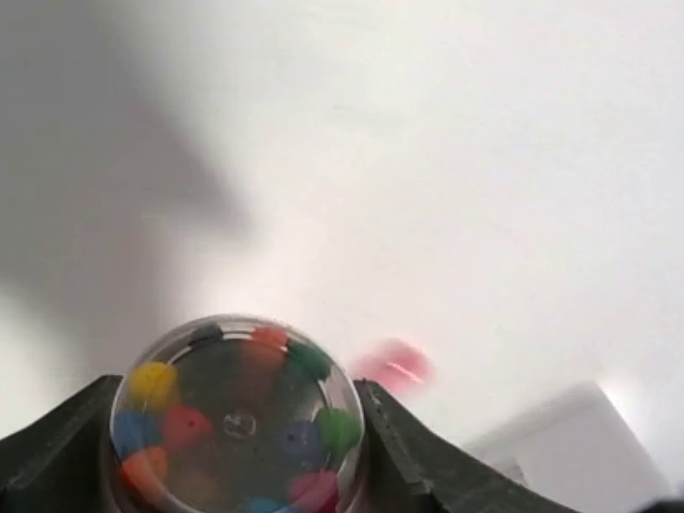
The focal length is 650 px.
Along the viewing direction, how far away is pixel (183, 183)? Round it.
Somewhere near 6 inches.

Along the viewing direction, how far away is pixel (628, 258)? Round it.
Somewhere near 11 inches.

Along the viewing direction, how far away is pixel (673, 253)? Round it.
Somewhere near 11 inches.

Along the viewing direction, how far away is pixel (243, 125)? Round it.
Somewhere near 6 inches.

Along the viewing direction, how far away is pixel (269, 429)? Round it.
Somewhere near 5 inches.

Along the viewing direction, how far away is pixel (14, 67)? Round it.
Somewhere near 5 inches.

